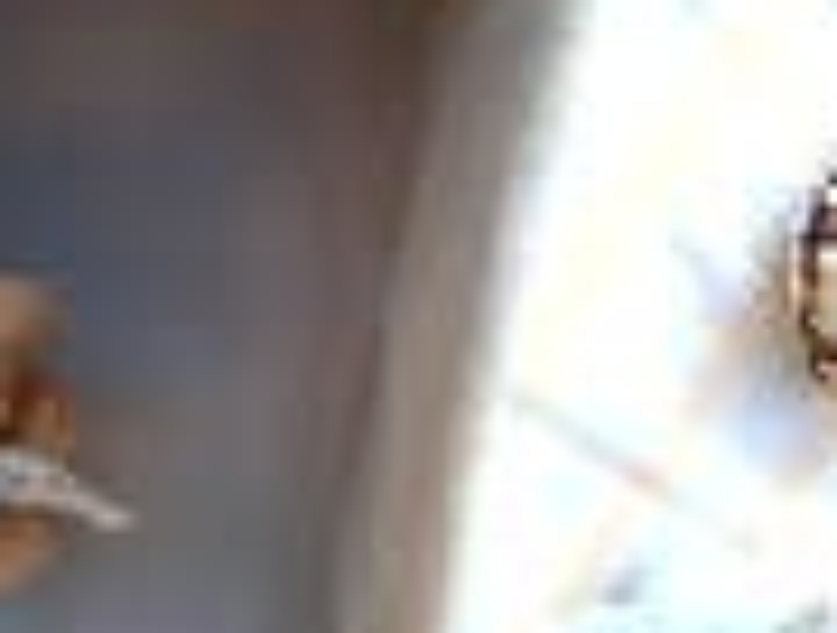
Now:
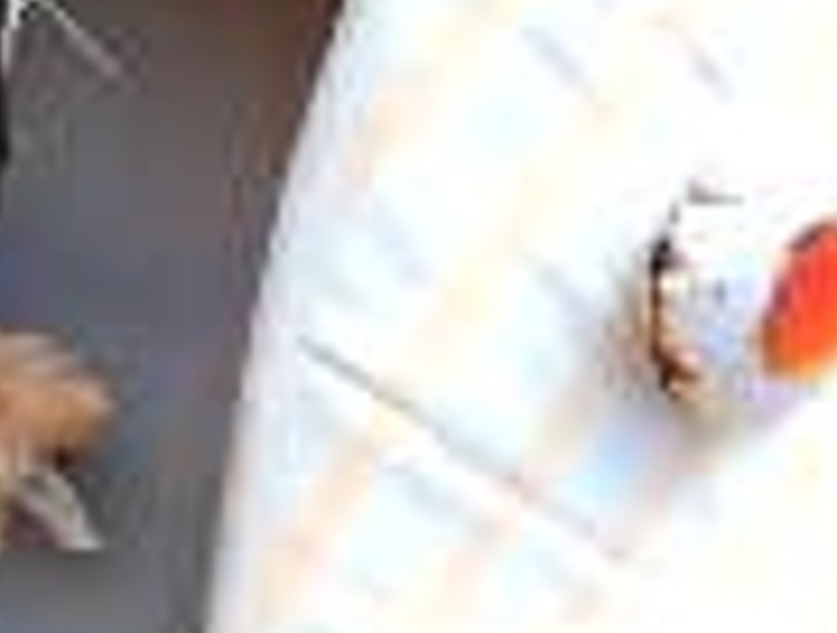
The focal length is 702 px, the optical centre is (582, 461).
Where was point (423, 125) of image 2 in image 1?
hidden
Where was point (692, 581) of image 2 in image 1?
[825, 568]
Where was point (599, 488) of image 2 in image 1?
[732, 479]
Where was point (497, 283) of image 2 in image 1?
[628, 256]
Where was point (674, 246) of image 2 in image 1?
[836, 217]
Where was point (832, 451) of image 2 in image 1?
out of view
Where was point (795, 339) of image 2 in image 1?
out of view
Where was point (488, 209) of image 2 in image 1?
[616, 170]
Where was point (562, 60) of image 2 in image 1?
out of view
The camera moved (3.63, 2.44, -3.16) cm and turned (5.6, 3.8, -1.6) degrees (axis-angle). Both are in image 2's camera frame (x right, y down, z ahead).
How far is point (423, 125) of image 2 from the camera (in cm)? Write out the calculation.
Match in image 1: hidden, so can't triangulate
Estimated depth ≈ 25.0 cm
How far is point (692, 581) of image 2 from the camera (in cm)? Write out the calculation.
Match in image 1: (825, 568)
Lens distortion: too large to triangulate
Estimated depth ≈ 35.4 cm
